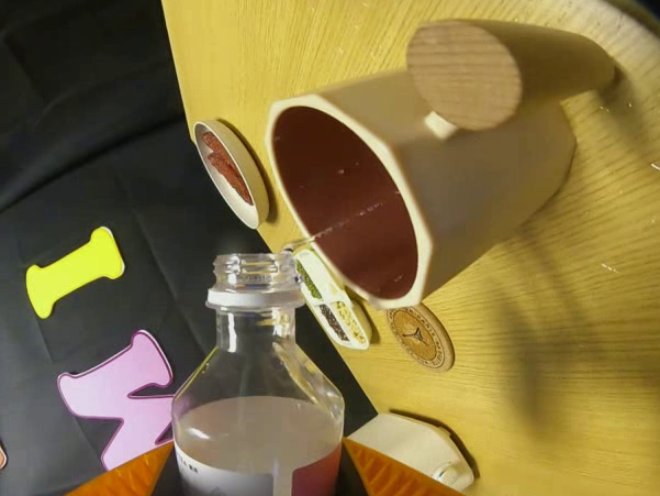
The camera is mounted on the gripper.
Query: From where this photo was taken, how far away is pixel (193,469)?
A) 0.019m
B) 0.087m
C) 0.041m
Result: B) 0.087m
Query: From where this photo was taken, how far away is pixel (234,313)?
A) 0.061m
B) 0.181m
C) 0.314m
D) 0.105m
Result: D) 0.105m
Query: From where this photo was taken, how far away is pixel (231,287)?
A) 0.174m
B) 0.469m
C) 0.286m
D) 0.106m
Result: D) 0.106m
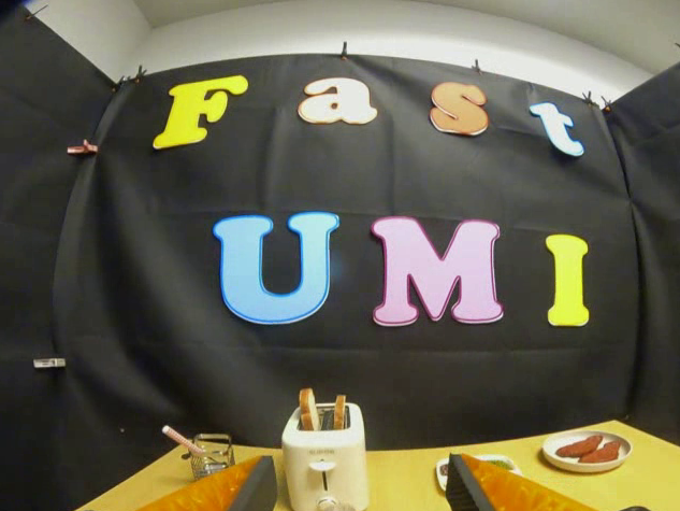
Query: From where this photo was taken, how far away is the cream toaster at (326,460)?
A) 0.115m
B) 0.212m
C) 0.717m
D) 0.390m
Result: D) 0.390m
Query: From where this photo was taken, how far away is pixel (288,143)?
A) 0.945m
B) 1.585m
Result: A) 0.945m
Query: From where this photo was taken, how far away is pixel (366,496)?
A) 0.393m
B) 0.760m
Result: A) 0.393m
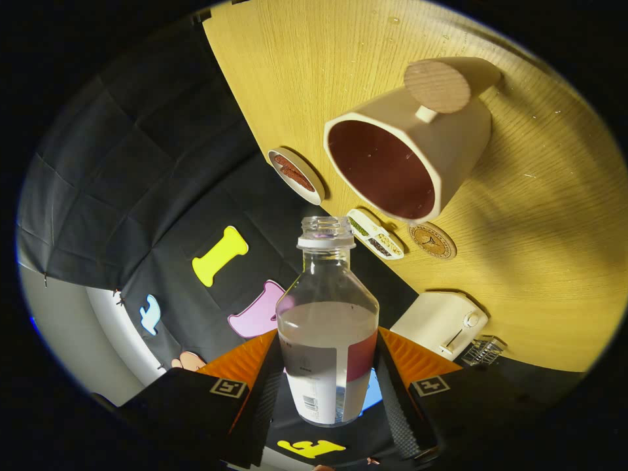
Query: From where this photo was taken, how far away is the round patterned coaster at (432,241)?
A) 0.177m
B) 0.328m
Result: B) 0.328m
Query: From where this photo was taken, how far away is the white toaster at (442,322)?
A) 0.182m
B) 0.743m
C) 0.090m
D) 0.368m
Result: D) 0.368m
Query: From where this photo was taken, how far away is pixel (422,284)?
A) 0.978m
B) 0.561m
C) 0.322m
Result: B) 0.561m
